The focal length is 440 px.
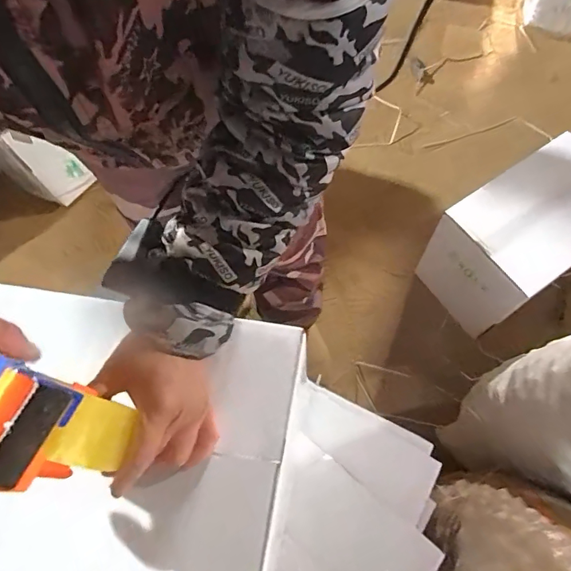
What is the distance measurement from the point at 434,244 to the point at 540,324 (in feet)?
1.261

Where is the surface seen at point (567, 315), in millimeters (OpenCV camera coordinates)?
(702, 74, 1075)

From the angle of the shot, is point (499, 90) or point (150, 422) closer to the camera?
point (150, 422)

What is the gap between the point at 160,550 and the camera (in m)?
0.359

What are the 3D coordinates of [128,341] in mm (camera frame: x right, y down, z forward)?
(-126, 44, 363)

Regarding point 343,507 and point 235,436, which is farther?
point 343,507

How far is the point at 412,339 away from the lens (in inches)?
43.26

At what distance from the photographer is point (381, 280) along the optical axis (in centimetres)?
117.3

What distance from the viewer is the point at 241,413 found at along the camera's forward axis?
1.329 feet

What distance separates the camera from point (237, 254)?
1.155 feet

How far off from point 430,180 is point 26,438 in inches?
48.74

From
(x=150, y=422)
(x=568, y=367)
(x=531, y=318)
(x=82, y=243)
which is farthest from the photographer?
(x=82, y=243)

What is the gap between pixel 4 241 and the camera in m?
1.269

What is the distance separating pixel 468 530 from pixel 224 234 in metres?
0.605

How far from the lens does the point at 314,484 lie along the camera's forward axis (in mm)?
640

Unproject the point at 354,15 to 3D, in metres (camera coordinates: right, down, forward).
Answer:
(0.041, -0.160, 0.252)

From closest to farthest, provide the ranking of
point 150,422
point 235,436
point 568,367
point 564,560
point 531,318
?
point 150,422
point 235,436
point 564,560
point 568,367
point 531,318

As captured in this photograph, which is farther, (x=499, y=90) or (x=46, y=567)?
(x=499, y=90)

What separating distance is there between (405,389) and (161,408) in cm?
82.0

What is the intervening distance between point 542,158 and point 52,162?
4.100 feet

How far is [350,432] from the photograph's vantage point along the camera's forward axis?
672mm

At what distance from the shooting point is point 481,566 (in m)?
0.547

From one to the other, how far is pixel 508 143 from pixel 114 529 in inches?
51.00
